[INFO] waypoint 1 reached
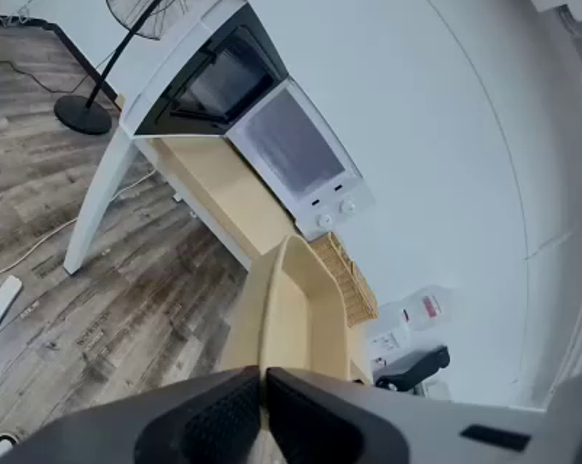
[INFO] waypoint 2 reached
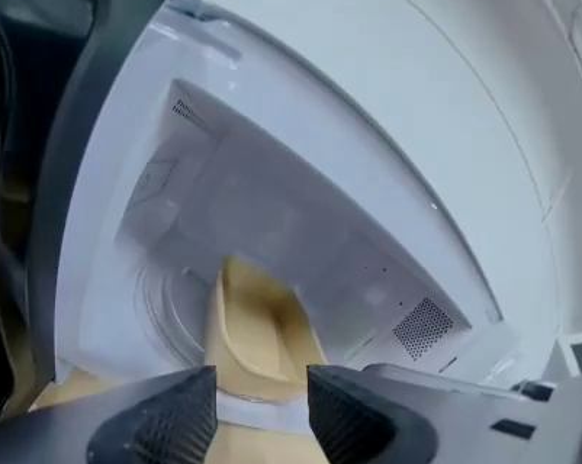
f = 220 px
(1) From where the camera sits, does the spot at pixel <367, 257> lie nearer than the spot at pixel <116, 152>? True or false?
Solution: False.
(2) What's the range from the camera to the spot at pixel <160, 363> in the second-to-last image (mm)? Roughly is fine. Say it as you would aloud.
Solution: Seven hundred fifty-nine millimetres.
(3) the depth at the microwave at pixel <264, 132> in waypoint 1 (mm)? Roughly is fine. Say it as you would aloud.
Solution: Six hundred twenty-eight millimetres.
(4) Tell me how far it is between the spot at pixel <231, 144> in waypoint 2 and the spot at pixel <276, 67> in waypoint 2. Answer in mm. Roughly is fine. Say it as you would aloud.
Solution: Two hundred seventy millimetres.
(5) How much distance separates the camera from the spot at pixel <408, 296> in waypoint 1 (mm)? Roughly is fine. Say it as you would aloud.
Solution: One thousand eight hundred thirty-three millimetres.
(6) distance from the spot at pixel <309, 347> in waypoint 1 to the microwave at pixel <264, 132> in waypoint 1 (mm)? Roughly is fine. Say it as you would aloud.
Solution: Six hundred three millimetres.
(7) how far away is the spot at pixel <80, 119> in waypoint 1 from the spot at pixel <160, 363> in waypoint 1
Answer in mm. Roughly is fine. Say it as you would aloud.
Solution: One thousand six hundred six millimetres.
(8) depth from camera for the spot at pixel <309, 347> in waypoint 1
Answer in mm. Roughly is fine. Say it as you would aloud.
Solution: One hundred ninety-two millimetres.
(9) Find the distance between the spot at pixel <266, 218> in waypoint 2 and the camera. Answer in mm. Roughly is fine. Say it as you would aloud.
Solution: Three hundred eighty millimetres.
